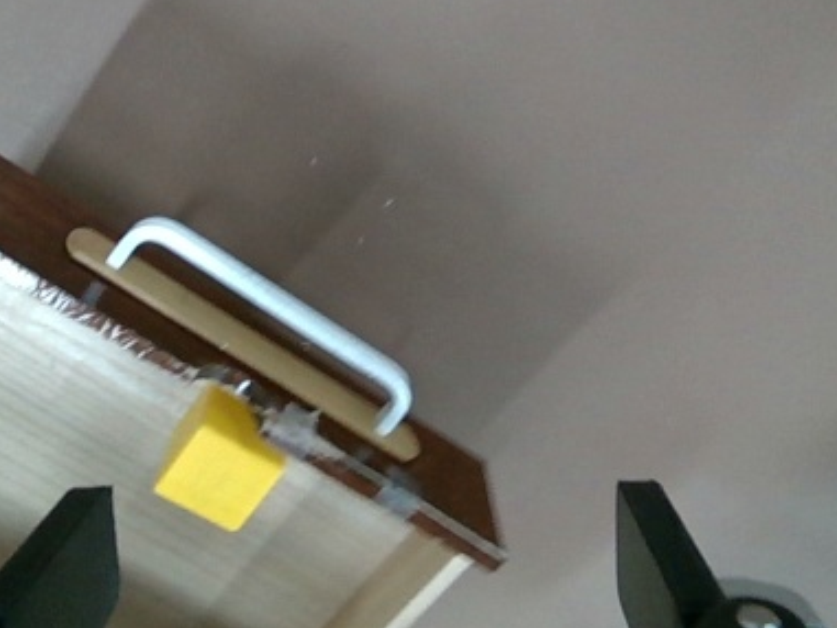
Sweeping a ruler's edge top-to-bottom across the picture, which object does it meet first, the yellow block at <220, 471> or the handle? The handle.
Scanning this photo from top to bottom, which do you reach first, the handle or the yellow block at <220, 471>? The handle.
